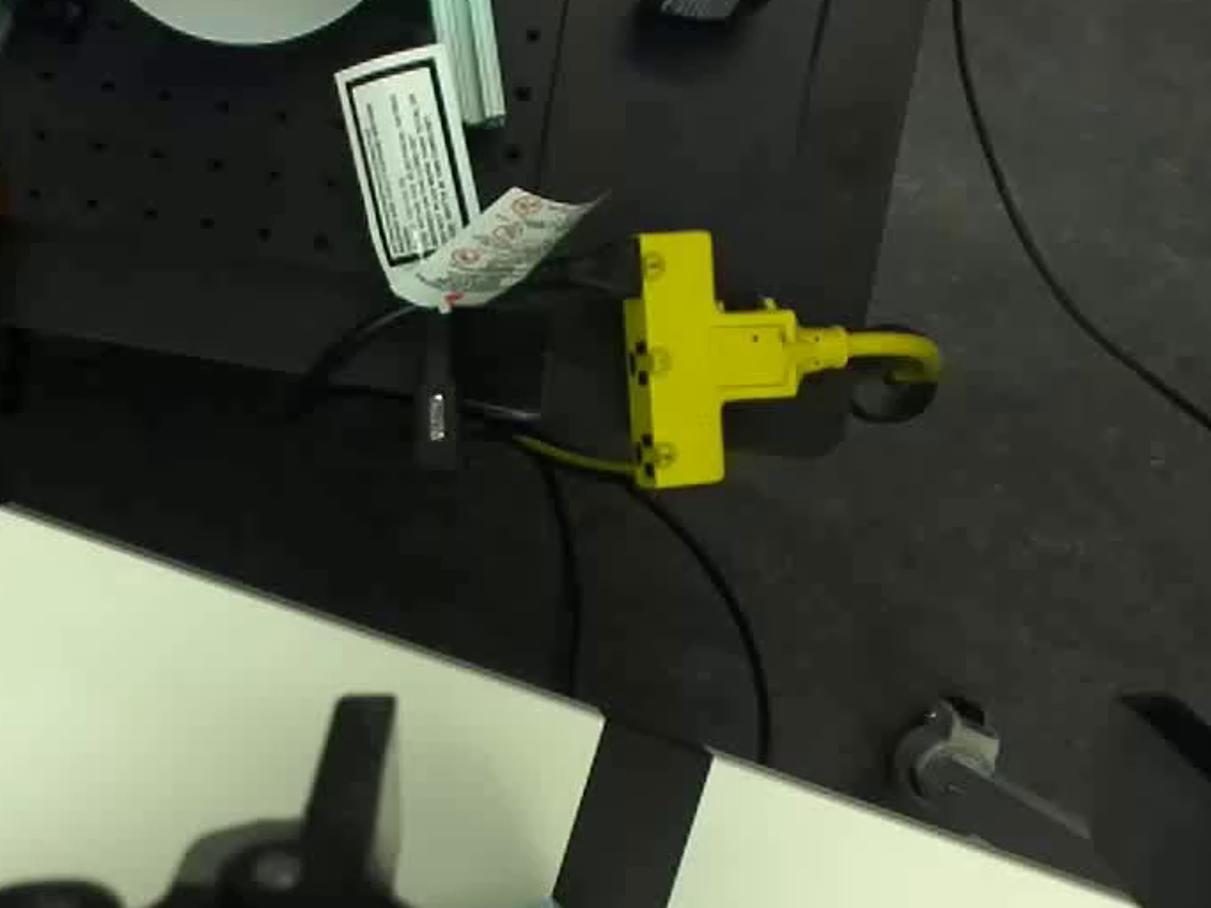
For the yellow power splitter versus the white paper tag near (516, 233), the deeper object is the yellow power splitter.
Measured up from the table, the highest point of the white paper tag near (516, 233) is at 8.9 cm.
